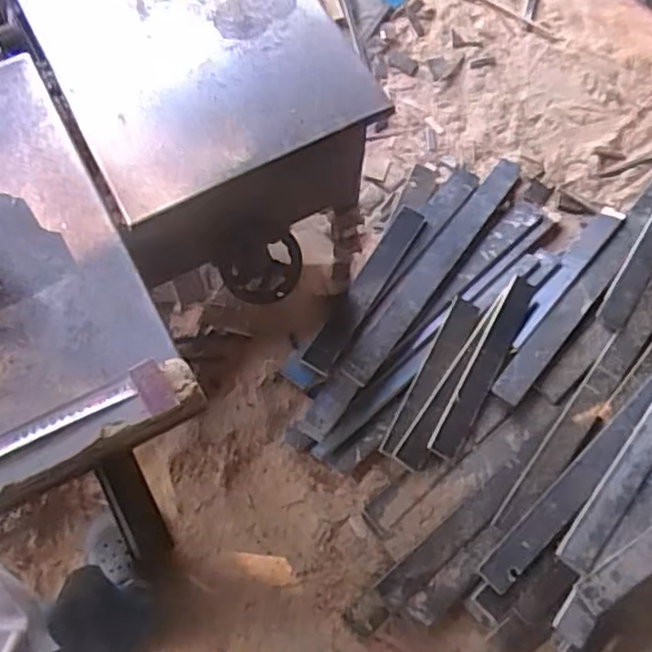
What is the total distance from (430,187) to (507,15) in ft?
1.940

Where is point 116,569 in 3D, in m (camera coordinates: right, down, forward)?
(-0.405, 0.471, 1.324)

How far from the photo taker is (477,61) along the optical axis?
1.844 m

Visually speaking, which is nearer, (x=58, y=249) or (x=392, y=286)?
(x=58, y=249)

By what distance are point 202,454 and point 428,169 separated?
887 millimetres

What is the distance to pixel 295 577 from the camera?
1.424 m

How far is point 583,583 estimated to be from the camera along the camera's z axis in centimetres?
131.3

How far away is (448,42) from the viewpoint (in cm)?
184.2

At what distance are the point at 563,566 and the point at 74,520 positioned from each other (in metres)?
0.983

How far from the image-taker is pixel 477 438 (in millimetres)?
1494

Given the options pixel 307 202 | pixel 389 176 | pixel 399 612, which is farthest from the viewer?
pixel 389 176

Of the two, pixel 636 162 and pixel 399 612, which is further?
pixel 636 162

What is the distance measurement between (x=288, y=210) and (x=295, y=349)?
1.670 ft

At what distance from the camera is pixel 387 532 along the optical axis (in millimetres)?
1431

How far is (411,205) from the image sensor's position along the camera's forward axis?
5.505ft

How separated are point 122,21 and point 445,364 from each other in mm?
946

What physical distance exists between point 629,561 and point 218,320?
94.0 cm

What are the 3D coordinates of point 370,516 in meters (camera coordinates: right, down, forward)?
(0.094, 0.401, 1.445)

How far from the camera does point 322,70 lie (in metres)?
0.943

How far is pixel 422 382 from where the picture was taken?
1.514 metres

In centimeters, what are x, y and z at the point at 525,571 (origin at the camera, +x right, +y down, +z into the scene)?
(38.9, 47.8, 133.5)

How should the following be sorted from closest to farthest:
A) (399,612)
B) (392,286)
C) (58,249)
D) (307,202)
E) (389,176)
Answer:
(58,249), (307,202), (399,612), (392,286), (389,176)

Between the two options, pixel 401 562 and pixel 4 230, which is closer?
pixel 4 230
